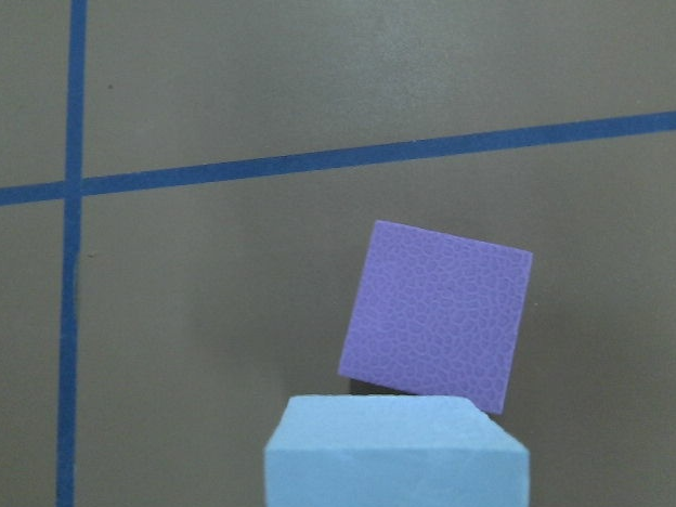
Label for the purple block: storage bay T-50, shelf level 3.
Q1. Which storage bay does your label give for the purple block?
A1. Bay T-50

Q2. Now find how far the point at (395,456) is from the purple block at (438,313).
A2. approximately 3.3 inches

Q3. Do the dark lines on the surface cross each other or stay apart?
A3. They cross each other

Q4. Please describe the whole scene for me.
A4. I'm looking down at a plain grey-brown surface marked with two dark blue lines that cross on the left. A purple square with a pebbled texture sits right of centre, turned at a slight angle. A smooth light blue blocky shape rises from the bottom edge of the view, just below it.

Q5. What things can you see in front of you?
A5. I can see a purple square block, a light blue blocky object and dark blue lines on a grey-brown surface.

